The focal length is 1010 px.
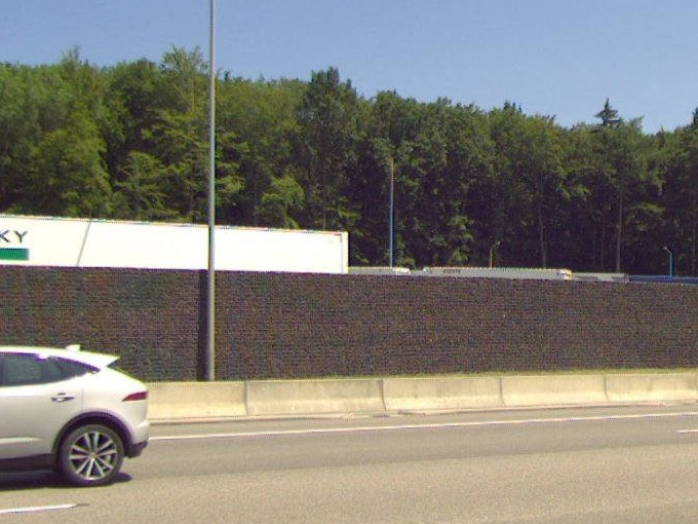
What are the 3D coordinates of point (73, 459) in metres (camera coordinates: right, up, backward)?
(-3.27, -2.28, -12.40)

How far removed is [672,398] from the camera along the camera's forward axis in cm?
2738

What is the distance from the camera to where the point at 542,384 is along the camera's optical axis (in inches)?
1066

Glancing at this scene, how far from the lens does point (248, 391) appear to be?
43.5 feet

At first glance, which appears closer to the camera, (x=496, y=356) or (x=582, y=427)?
(x=582, y=427)

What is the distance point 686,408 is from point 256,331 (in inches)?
454

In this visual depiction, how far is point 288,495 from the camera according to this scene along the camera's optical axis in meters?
10.7

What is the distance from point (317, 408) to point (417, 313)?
7060 millimetres

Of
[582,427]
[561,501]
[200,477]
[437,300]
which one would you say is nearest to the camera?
[561,501]

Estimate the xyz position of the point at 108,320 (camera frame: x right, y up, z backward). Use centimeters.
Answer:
(-600, -141, -2612)

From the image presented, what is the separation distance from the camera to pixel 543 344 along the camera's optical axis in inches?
1254

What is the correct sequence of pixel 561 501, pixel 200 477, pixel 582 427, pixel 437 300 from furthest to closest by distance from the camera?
pixel 437 300 → pixel 582 427 → pixel 200 477 → pixel 561 501

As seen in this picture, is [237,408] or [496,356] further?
[496,356]

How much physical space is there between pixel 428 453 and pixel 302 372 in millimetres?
13664

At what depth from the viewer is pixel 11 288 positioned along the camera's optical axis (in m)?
25.2

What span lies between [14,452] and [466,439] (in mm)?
7406

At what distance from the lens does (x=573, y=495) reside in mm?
10429

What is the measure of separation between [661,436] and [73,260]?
18.1m

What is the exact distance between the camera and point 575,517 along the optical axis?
30.2ft

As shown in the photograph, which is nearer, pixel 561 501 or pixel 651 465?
pixel 561 501

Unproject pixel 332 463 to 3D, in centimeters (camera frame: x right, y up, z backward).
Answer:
(-20, -259, -1352)

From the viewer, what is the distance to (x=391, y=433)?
18.0m

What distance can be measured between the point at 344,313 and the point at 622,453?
50.0 ft
